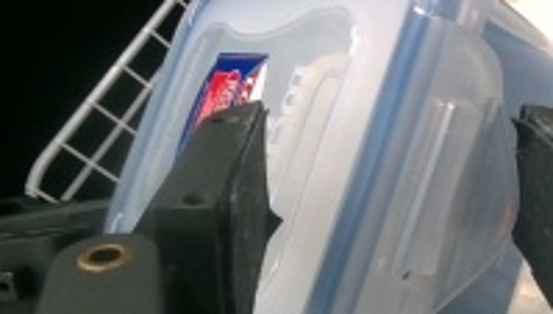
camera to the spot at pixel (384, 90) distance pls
Approx. 0.090m

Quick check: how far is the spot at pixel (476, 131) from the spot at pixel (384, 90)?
Approx. 0.018m

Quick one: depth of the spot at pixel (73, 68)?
Approx. 1.214m

